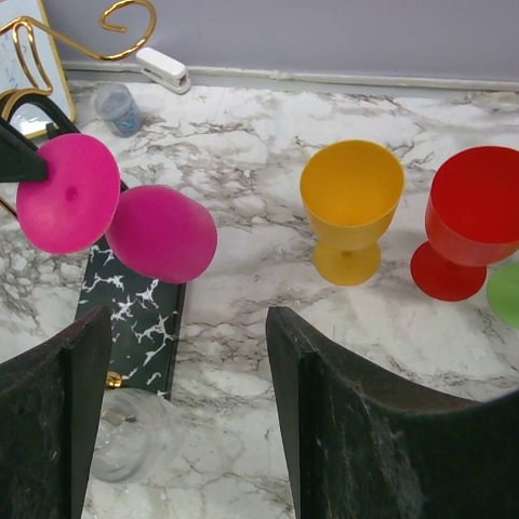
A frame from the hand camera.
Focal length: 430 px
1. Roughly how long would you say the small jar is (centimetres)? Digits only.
8.3
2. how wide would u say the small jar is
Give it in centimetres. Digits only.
5.4
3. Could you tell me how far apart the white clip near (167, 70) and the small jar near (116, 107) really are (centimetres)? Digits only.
9.7
